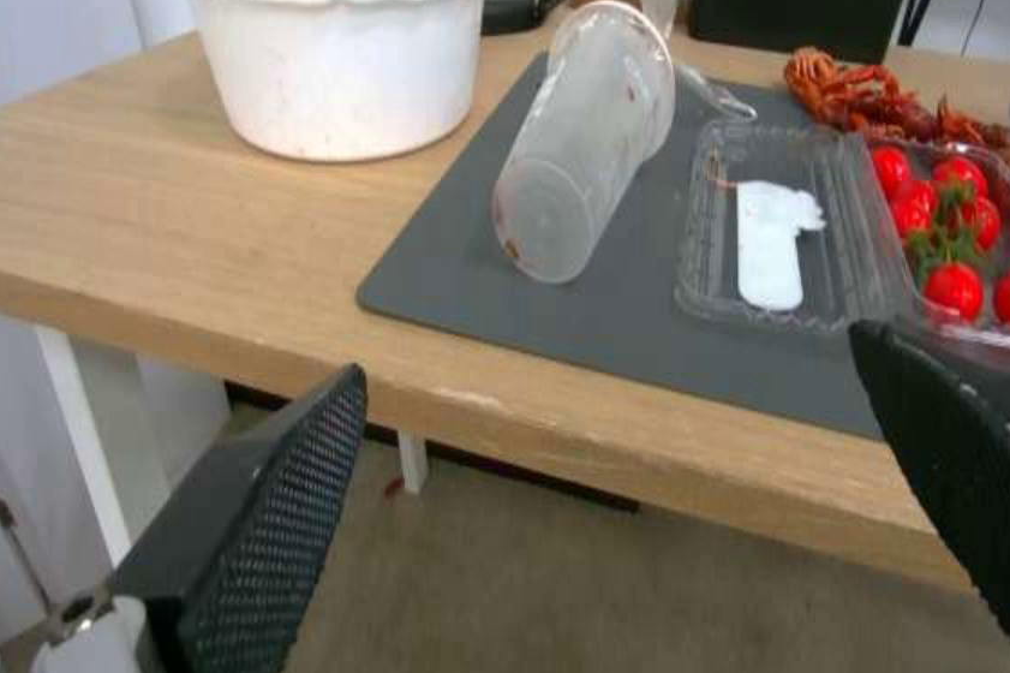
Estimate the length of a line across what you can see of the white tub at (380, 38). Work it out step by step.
Actual span ≈ 18.1 cm
Endpoints: (202, 38), (478, 38)
Apparent span = 478 − 202 = 276 px
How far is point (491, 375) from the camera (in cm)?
26.4
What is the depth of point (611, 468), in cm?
24.2
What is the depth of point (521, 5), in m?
0.665
